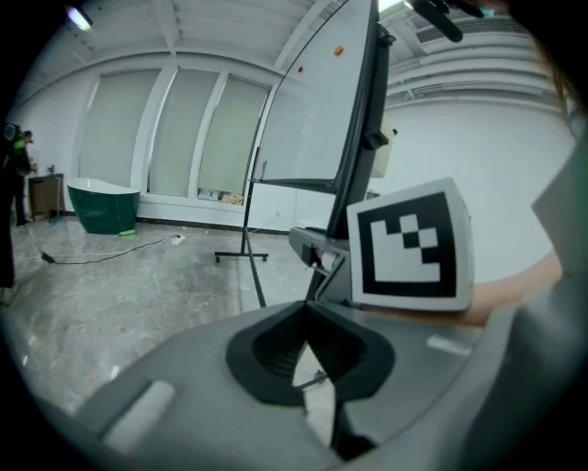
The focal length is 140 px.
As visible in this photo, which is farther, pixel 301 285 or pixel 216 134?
pixel 216 134

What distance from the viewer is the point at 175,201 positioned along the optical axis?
156.6 cm

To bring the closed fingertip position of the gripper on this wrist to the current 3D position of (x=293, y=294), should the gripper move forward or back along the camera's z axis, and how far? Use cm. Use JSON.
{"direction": "forward", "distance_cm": 98.0}

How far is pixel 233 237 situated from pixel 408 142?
103.93 inches

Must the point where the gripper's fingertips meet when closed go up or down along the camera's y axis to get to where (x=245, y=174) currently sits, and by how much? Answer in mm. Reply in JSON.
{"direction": "up", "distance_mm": 975}

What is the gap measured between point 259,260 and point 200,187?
1.451m

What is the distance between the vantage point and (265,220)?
2.252m

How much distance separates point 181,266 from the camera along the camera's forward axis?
983 mm

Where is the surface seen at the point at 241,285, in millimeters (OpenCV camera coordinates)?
(-469, 415, 1030)

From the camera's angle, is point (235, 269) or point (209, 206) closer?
point (235, 269)

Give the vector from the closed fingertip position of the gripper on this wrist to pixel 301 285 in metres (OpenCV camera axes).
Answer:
(0.013, 0.424, 1.129)

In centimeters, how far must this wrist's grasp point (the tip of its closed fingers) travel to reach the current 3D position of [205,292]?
105.6

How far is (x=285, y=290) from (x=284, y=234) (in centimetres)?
144.5

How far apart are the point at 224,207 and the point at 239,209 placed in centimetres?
22.4

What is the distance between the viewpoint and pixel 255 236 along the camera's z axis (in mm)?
2108

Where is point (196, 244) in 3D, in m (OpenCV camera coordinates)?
(-1.205, 0.119, 1.399)

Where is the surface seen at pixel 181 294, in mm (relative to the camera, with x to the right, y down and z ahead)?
(-805, 415, 733)

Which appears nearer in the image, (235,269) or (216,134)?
(235,269)

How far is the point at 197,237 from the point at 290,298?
4.616ft

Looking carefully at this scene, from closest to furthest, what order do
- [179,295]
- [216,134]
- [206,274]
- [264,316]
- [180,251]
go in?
1. [264,316]
2. [179,295]
3. [206,274]
4. [180,251]
5. [216,134]

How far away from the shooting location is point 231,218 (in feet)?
6.602

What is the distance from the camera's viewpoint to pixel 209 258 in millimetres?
1239

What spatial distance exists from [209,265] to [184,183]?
1.426 meters

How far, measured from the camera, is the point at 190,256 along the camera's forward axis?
1159 mm

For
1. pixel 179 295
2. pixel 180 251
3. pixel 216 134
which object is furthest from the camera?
pixel 216 134

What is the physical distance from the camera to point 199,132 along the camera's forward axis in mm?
1466

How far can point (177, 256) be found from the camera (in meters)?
1.084
